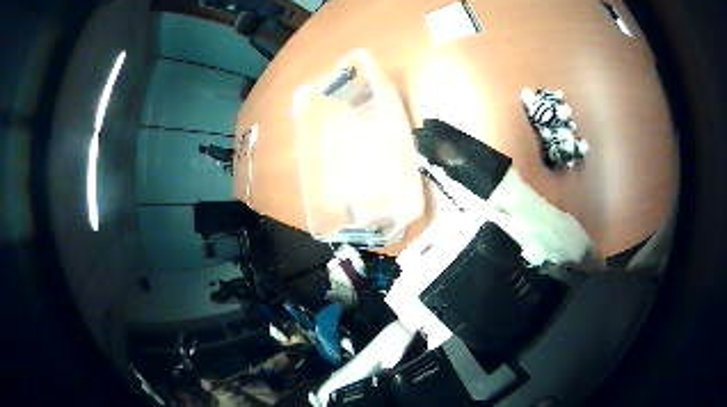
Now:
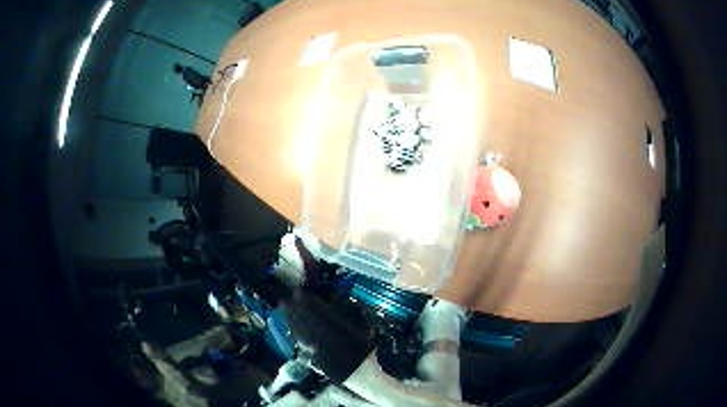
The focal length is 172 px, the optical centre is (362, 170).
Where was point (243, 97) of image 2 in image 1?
[262, 155]
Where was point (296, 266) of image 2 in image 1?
[346, 285]
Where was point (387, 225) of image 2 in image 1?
[382, 209]
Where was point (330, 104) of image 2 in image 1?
[307, 133]
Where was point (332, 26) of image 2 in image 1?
[305, 76]
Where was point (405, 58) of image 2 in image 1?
[340, 81]
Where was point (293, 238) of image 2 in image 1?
[337, 261]
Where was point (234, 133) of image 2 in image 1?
[264, 187]
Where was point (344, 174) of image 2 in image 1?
[337, 180]
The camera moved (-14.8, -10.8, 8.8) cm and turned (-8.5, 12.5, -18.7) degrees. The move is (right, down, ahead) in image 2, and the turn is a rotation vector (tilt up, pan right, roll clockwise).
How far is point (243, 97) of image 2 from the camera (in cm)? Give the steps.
Same point in image 1: (262, 155)
Lens distortion: too large to triangulate
Estimated depth ≈ 88.0 cm
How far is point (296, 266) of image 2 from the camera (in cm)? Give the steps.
Same point in image 1: (346, 285)
Lens distortion: too large to triangulate
Estimated depth ≈ 108.1 cm
